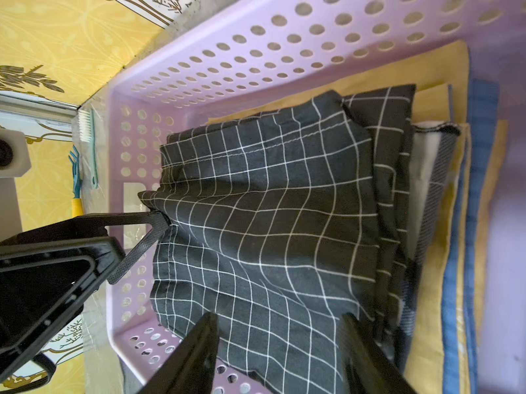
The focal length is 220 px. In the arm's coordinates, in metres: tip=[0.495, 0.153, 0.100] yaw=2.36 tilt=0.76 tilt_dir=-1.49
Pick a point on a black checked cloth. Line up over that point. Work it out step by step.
Black checked cloth: pixel (281, 194)
Spot straight below the gripper: (302, 302)
Gap right in the picture ≈ -0.022 m
Gap up in the picture ≈ 0.052 m
Picture right, in the arm's axes = (cos(yaw), sin(yaw)) = (cos(2.36), sin(2.36)) = (-0.710, 0.704)
Picture up, in the arm's axes = (-sin(yaw), cos(yaw)) = (-0.704, -0.710)
Move = gap right * picture right + gap up * picture up = -0.022 * (-0.710, 0.704) + 0.052 * (-0.704, -0.710) = (-0.021, -0.052) m
New position = tip + move = (0.495, 0.153) + (-0.021, -0.052) = (0.474, 0.101) m
Distance to move = sqrt((-0.021)^2 + (-0.052)^2) = 0.056 m
Lined up to begin with (within 0.02 m)? 0.056 >= 0.02, so no
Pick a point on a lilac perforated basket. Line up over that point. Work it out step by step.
Lilac perforated basket: pixel (273, 48)
Spot straight below the gripper: (302, 302)
Gap right in the picture ≈ -0.026 m
Gap up in the picture ≈ 0.139 m
Picture right, in the arm's axes = (cos(yaw), sin(yaw)) = (cos(2.36), sin(2.36)) = (-0.710, 0.704)
Picture up, in the arm's axes = (-sin(yaw), cos(yaw)) = (-0.704, -0.710)
Move = gap right * picture right + gap up * picture up = -0.026 * (-0.710, 0.704) + 0.139 * (-0.704, -0.710) = (-0.079, -0.117) m
New position = tip + move = (0.495, 0.153) + (-0.079, -0.117) = (0.416, 0.036) m
Distance to move = sqrt((-0.079)^2 + (-0.117)^2) = 0.141 m
Lined up to begin with (within 0.02 m)? 0.141 >= 0.02, so no
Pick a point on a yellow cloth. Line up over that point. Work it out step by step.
Yellow cloth: pixel (496, 159)
Spot straight below the gripper: (302, 302)
Gap right in the picture ≈ 0.081 m
Gap up in the picture ≈ 0.070 m
Picture right, in the arm's axes = (cos(yaw), sin(yaw)) = (cos(2.36), sin(2.36)) = (-0.710, 0.704)
Picture up, in the arm's axes = (-sin(yaw), cos(yaw)) = (-0.704, -0.710)
Move = gap right * picture right + gap up * picture up = 0.081 * (-0.710, 0.704) + 0.070 * (-0.704, -0.710) = (-0.107, 0.007) m
New position = tip + move = (0.495, 0.153) + (-0.107, 0.007) = (0.388, 0.160) m
Distance to move = sqrt((-0.107)^2 + 0.007^2) = 0.107 m
Lined up to begin with (within 0.02 m)? 0.107 >= 0.02, so no
